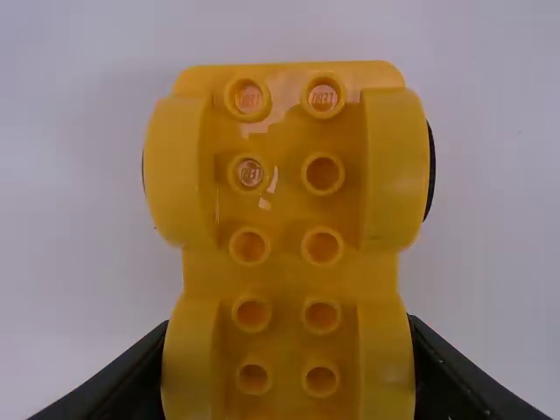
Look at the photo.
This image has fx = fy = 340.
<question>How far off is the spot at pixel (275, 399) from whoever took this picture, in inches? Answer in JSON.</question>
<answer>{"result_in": 3.2}</answer>
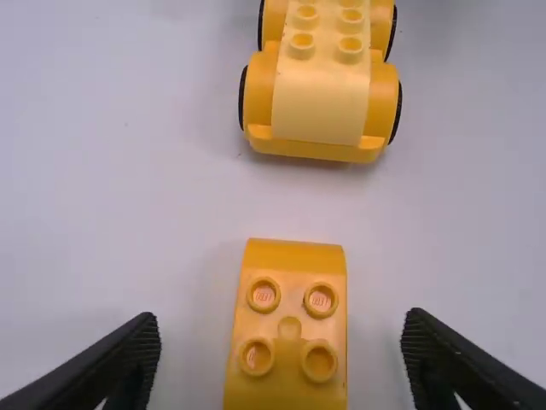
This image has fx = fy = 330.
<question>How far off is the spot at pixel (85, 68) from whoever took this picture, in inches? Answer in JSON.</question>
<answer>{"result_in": 6.5}</answer>
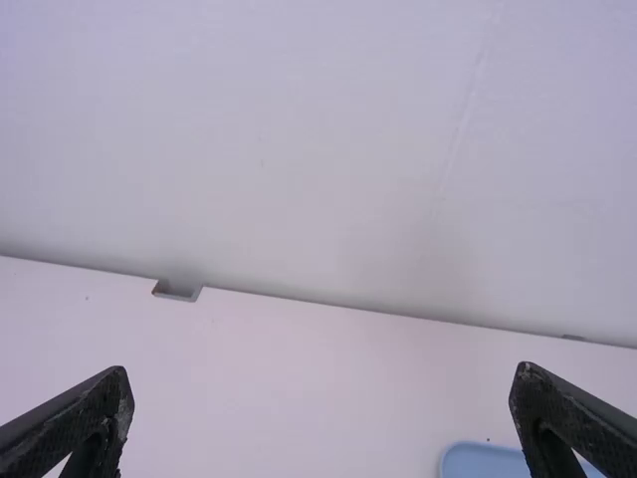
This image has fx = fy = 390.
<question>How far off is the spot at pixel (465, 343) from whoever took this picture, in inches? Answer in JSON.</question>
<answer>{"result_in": 20.7}</answer>
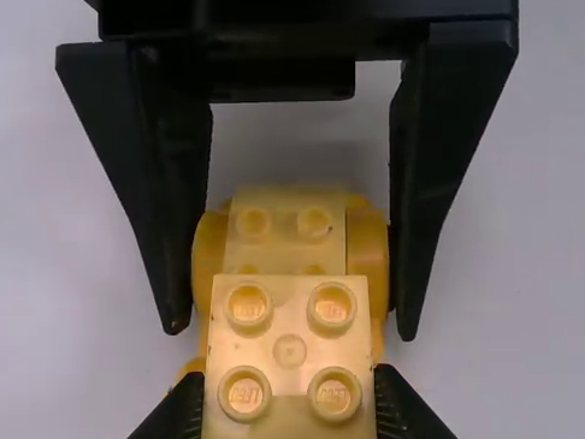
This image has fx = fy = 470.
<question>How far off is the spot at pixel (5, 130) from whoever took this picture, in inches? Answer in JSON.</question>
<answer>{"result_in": 8.2}</answer>
